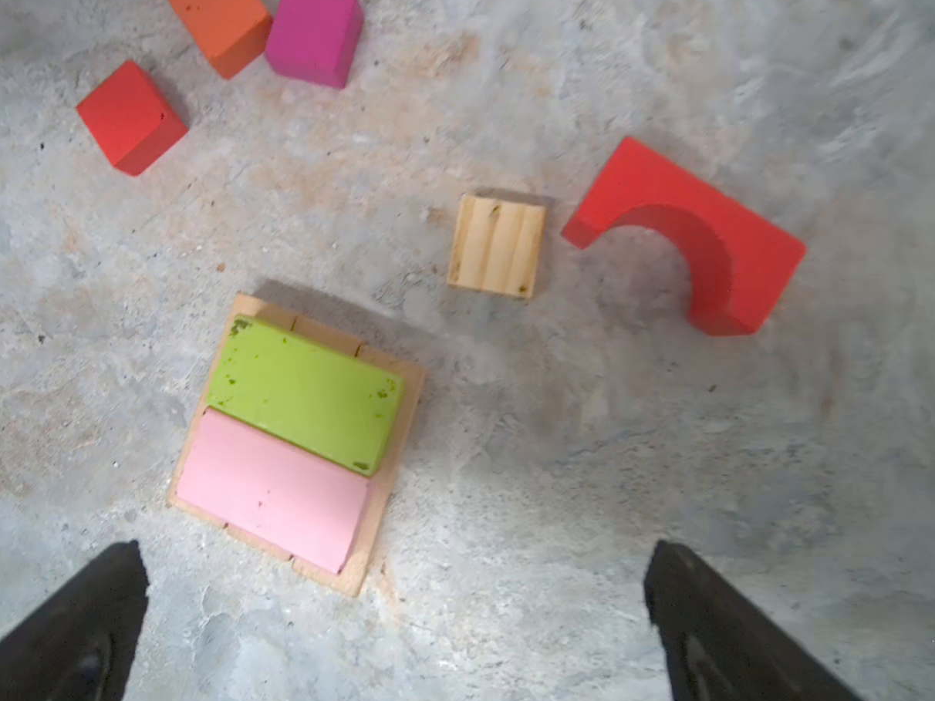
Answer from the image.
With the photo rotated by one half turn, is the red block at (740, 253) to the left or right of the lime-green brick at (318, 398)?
left
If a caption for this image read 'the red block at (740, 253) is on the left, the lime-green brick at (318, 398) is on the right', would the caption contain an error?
yes
